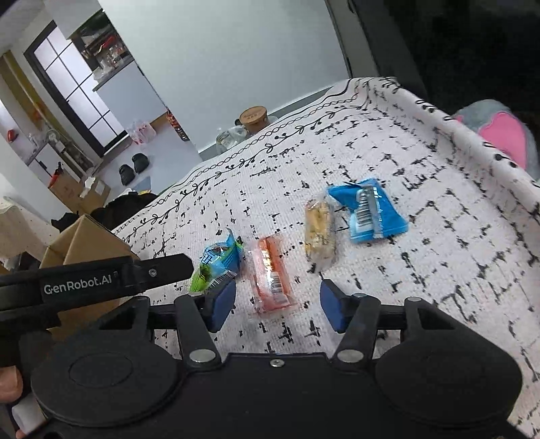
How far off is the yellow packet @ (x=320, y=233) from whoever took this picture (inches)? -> 6.8
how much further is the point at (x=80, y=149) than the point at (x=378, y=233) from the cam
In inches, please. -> 84.7
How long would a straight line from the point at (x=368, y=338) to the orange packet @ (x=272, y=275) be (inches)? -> 4.7
